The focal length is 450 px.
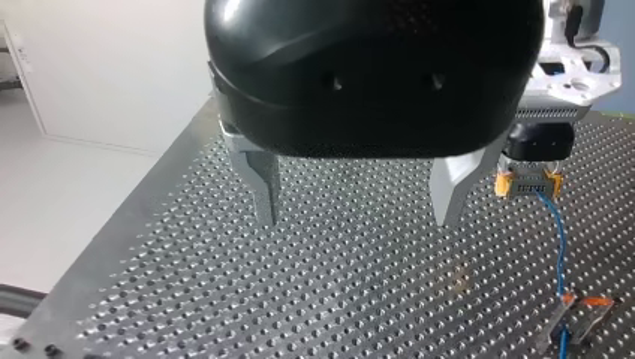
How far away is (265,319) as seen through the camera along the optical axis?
1.494ft

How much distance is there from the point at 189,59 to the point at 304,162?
985 millimetres

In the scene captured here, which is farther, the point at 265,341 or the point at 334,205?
the point at 334,205

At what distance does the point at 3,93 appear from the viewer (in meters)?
2.080

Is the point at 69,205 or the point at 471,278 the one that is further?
the point at 69,205

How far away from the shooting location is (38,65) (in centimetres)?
163.7

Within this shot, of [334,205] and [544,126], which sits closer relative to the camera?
[544,126]

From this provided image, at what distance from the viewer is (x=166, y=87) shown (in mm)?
1568

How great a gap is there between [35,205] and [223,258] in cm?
133.9

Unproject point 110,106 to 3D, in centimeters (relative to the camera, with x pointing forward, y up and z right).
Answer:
(167.8, 31.9, -78.1)

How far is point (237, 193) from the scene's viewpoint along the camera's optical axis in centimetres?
59.9

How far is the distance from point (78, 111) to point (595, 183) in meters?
1.717

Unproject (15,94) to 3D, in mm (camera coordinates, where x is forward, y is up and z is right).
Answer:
(2078, 451, -1400)

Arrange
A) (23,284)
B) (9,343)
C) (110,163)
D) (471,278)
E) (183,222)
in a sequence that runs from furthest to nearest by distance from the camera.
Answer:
(110,163) > (23,284) > (183,222) > (471,278) > (9,343)

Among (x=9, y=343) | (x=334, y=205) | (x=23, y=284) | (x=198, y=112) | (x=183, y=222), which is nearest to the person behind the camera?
(x=9, y=343)

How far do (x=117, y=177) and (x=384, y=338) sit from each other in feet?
4.882

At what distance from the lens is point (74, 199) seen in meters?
1.570

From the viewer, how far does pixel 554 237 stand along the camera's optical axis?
1.899 feet

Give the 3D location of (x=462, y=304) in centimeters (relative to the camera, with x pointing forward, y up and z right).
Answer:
(48.6, -11.8, 14.8)

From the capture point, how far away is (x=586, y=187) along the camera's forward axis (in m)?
0.664

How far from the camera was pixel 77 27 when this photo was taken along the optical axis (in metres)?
1.499

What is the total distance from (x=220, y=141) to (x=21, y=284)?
0.989 meters

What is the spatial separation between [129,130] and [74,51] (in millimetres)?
322
